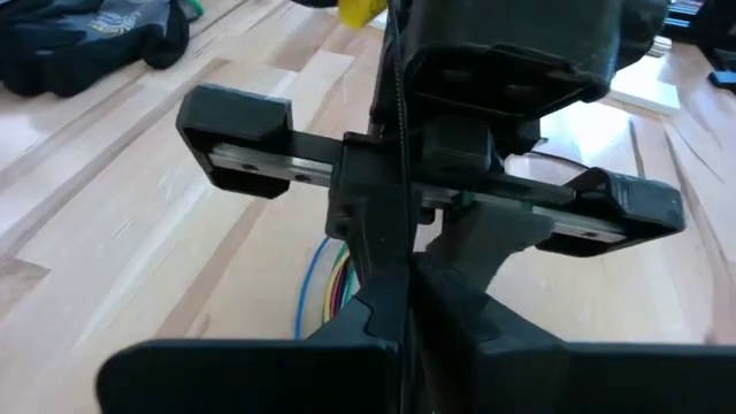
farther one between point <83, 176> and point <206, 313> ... point <83, 176>
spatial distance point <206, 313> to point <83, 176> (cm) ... 14.1
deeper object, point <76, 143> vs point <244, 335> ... point <76, 143>
